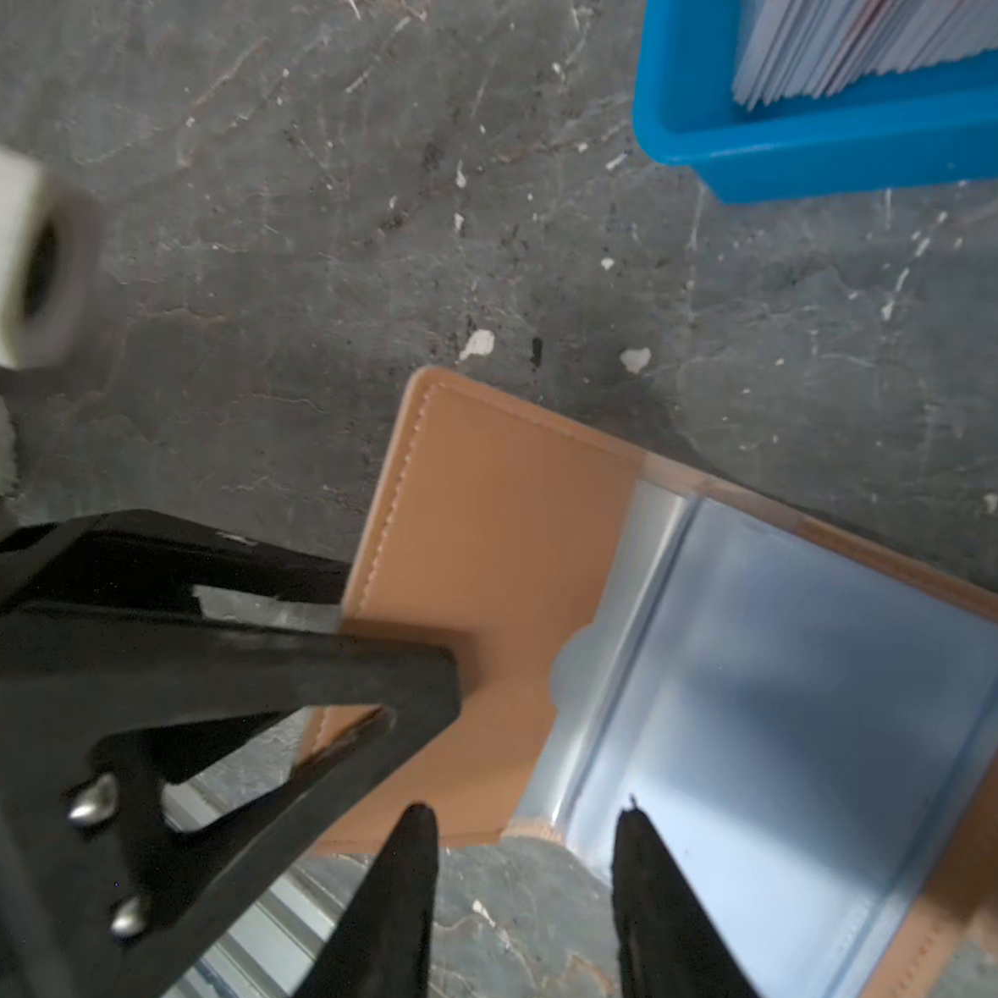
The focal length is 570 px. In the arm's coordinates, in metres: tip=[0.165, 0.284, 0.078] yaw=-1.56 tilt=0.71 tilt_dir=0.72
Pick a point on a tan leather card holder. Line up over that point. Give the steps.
Tan leather card holder: pixel (504, 527)
Where the gripper would land: (649, 729)
Error right in the picture ≈ -0.021 m
Error up in the picture ≈ 0.049 m
Picture right, in the arm's axes = (cos(yaw), sin(yaw)) = (cos(-1.56), sin(-1.56)) = (0.011, -1.000)
Picture up, in the arm's axes = (-sin(yaw), cos(yaw)) = (1.000, 0.011)
Move = error right * picture right + error up * picture up = -0.021 * (0.011, -1.000) + 0.049 * (1.000, 0.011) = (0.049, 0.022) m
Goal = tip + move = (0.165, 0.284) + (0.049, 0.022) = (0.214, 0.306) m
Length of the move = sqrt(0.049^2 + 0.022^2) = 0.054 m
Lined up already (within 0.02 m)? 0.054 >= 0.02, so no
